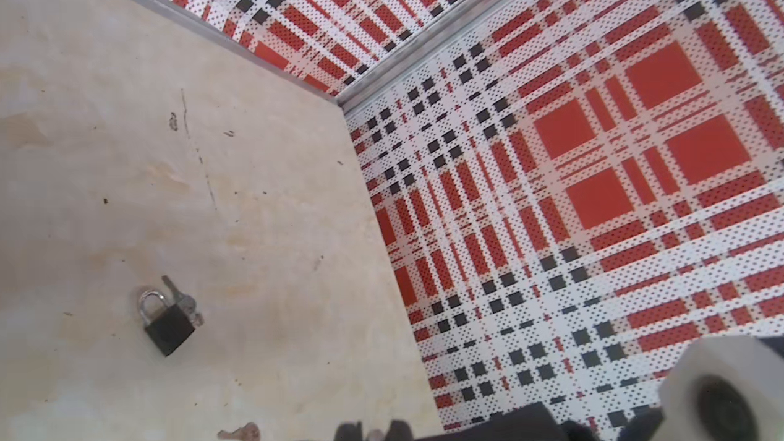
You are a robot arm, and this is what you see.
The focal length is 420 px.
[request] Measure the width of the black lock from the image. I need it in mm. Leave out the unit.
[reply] 47
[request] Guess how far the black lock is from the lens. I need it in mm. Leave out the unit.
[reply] 359
